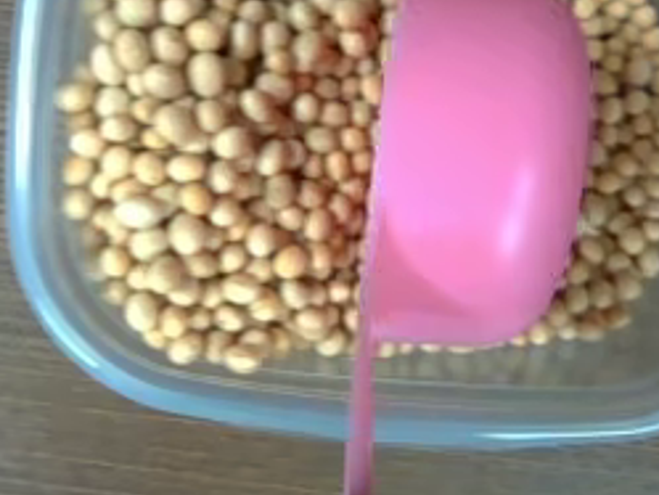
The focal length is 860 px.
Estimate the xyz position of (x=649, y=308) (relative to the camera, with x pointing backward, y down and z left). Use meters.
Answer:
(-0.202, 0.015, -0.077)

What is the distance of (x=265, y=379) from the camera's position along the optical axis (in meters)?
0.175

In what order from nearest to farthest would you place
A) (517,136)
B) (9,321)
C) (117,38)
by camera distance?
(517,136) < (117,38) < (9,321)

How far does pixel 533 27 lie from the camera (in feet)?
0.444

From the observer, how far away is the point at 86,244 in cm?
16.6

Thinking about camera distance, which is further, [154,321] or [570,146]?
[154,321]

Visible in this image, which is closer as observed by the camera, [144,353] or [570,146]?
[570,146]

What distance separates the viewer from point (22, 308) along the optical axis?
0.237 meters

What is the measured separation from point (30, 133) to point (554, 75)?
0.094m

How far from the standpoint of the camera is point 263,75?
0.561 feet

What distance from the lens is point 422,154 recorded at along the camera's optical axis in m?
0.129

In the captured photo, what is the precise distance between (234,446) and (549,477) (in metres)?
0.093

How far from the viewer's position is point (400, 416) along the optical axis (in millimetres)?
176

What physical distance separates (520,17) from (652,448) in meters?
0.167

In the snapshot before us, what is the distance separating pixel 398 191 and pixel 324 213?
0.167ft

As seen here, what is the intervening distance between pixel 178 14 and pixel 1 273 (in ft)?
0.353

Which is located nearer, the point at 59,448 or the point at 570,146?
the point at 570,146

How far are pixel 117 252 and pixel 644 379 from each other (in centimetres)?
11.2

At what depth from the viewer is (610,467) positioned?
25.4cm

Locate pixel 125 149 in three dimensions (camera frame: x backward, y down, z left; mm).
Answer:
(-164, -19, 38)

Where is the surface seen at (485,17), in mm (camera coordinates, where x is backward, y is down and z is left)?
(-134, -36, -25)

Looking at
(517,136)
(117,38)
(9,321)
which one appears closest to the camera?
(517,136)

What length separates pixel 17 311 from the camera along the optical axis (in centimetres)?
23.7
